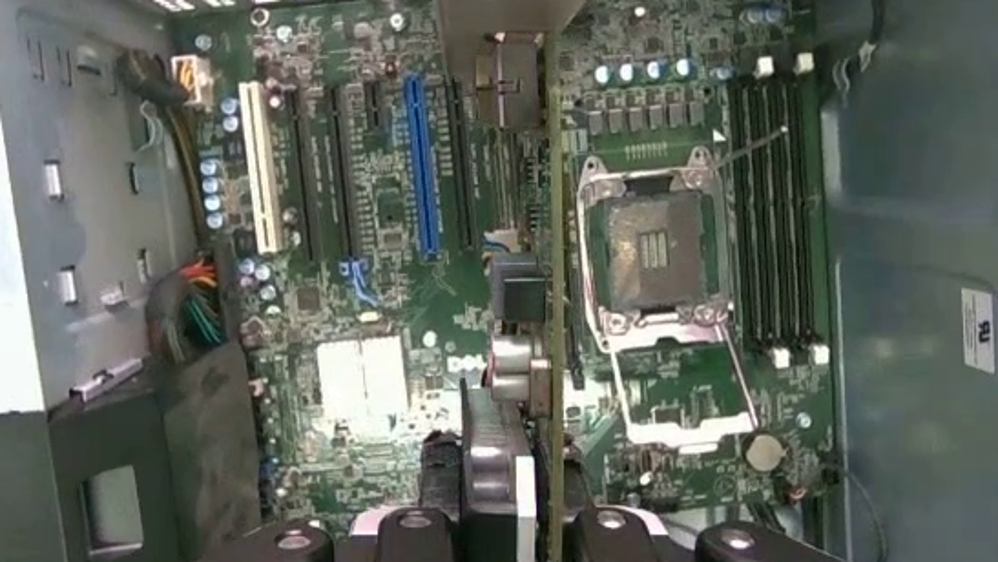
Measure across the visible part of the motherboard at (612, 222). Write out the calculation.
True size ≈ 30.5 cm
Opposite edges: (236, 255), (819, 205)
Apparent size = √((819 - 236)² + (255 - 205)²) = 585 px
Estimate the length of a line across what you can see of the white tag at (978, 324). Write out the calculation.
True size ≈ 3.0 cm
Opposite edges: (978, 291), (978, 369)
Apparent size = 369 - 291 = 78 px
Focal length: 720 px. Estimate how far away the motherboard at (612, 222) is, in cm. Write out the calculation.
Depth = focal length · true size / apparent size = 720 · 30.5 / 585 = 37.5 cm
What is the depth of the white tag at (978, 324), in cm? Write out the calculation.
Depth = focal length · true size / apparent size = 720 · 3.0 / 78 = 27.7 cm
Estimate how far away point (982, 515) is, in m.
0.27
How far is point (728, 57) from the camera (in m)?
0.37
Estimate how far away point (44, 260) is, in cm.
24.5
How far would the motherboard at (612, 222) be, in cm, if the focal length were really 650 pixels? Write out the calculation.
Depth = focal length · true size / apparent size = 650 · 30.5 / 585 = 33.9 cm
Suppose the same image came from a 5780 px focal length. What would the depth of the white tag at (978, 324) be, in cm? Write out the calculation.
Depth = focal length · true size / apparent size = 5780 · 3.0 / 78 = 222.3 cm
